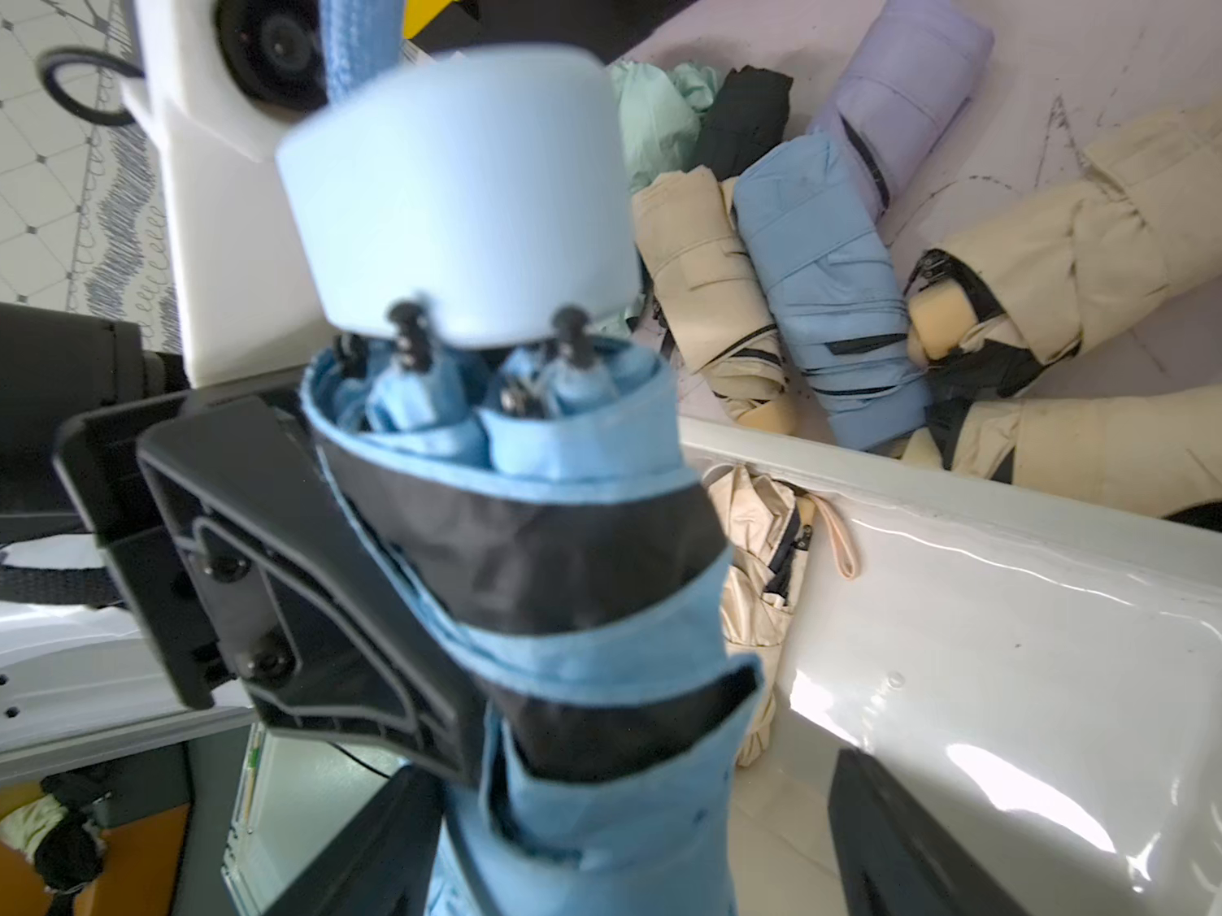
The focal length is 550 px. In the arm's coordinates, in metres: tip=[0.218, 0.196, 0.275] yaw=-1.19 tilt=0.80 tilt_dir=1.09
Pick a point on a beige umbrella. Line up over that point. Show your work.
Beige umbrella: pixel (711, 302)
Going straight down, the gripper lands at: (892, 621)
Gap right in the image ≈ -0.073 m
Gap up in the image ≈ 0.166 m
Image right, in the arm's axes = (cos(yaw), sin(yaw)) = (cos(-1.19), sin(-1.19)) = (0.372, -0.928)
Image up, in the arm's axes = (-sin(yaw), cos(yaw)) = (0.928, 0.372)
Move = gap right × image right + gap up × image up = -0.073 × (0.372, -0.928) + 0.166 × (0.928, 0.372) = (0.127, 0.129) m
Goal = tip + move = (0.218, 0.196) + (0.127, 0.129) = (0.345, 0.325) m
Length of the move = √(0.127² + 0.129²) = 0.181 m
Lined up already (within 0.02 m)? 0.181 ≥ 0.02, so no
